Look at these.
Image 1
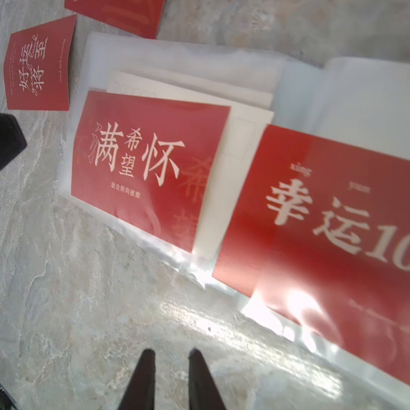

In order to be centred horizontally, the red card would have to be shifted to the left.
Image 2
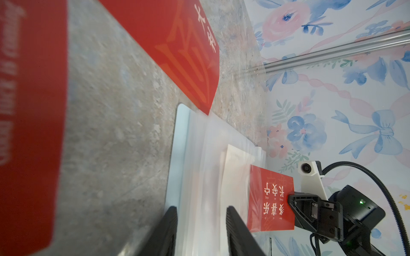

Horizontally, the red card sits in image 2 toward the right.
